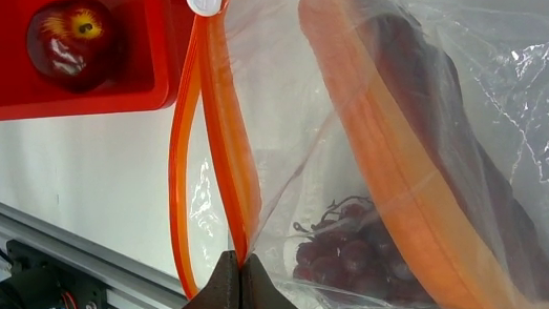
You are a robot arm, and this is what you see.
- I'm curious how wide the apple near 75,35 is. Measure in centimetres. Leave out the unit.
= 7.7
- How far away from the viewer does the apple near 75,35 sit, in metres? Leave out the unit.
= 0.323
